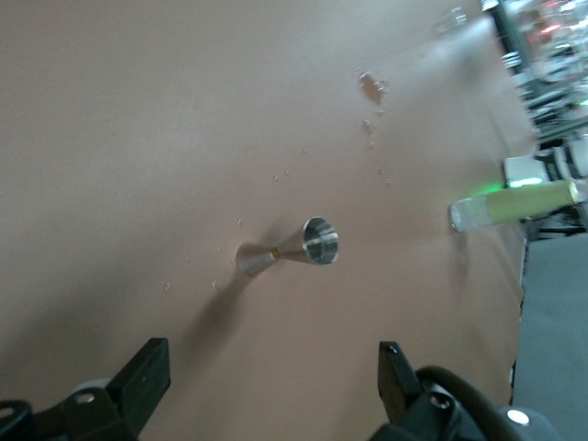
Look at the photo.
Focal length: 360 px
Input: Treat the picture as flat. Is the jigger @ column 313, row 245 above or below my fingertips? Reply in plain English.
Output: The jigger @ column 313, row 245 appears above the fingertips in the picture.
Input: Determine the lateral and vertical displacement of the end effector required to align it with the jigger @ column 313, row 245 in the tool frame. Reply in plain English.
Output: The gripper should go 2.6 centimetres to the right and 2.6 centimetres up.
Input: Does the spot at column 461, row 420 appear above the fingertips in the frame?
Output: No.
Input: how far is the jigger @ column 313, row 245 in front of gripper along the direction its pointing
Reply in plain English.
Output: Roughly 18.3 centimetres.
